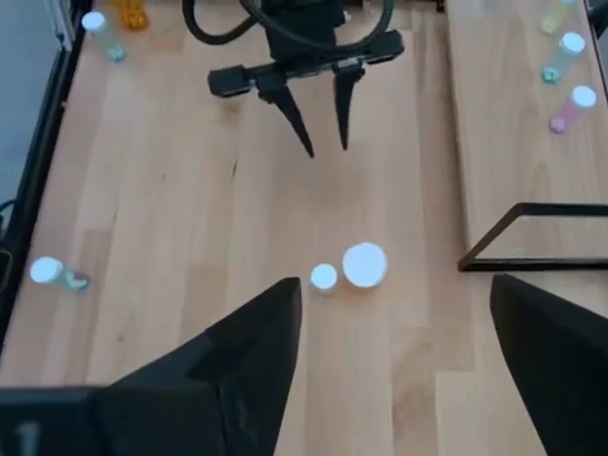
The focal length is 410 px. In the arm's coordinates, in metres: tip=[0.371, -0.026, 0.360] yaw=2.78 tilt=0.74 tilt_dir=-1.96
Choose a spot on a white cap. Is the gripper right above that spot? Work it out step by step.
White cap: at (364, 259)
Spot straight below the gripper: (363, 362)
Offset right in the picture ≈ -0.002 m
Offset up in the picture ≈ 0.098 m
Picture right, in the arm's axes = (cos(yaw), sin(yaw)) = (cos(2.78), sin(2.78)) = (-0.935, 0.354)
Picture up, in the arm's axes = (-sin(yaw), cos(yaw)) = (-0.354, -0.935)
Move = offset right × picture right + offset up × picture up = -0.002 × (-0.935, 0.354) + 0.098 × (-0.354, -0.935) = (-0.033, -0.092) m
Target = tip + move = (0.371, -0.026) + (-0.033, -0.092) = (0.338, -0.118) m
Length of the move = √((-0.033)² + (-0.092)²) = 0.098 m
Lined up (within 0.02 m)? 0.098 ≥ 0.02, so no
